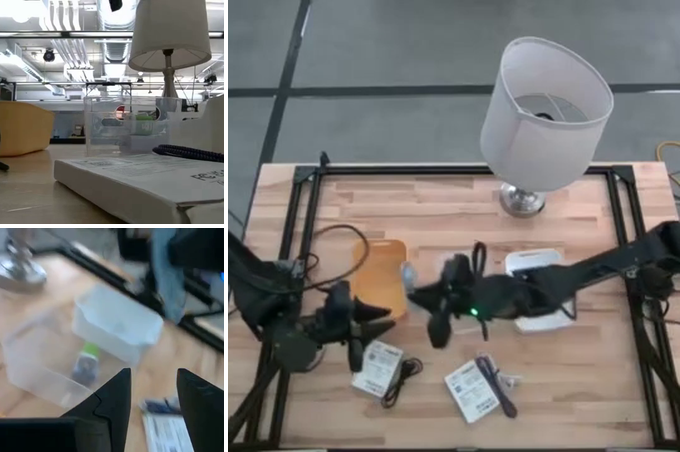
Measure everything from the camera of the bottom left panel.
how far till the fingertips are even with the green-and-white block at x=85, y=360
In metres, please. ~0.216 m
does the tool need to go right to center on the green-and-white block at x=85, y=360 no
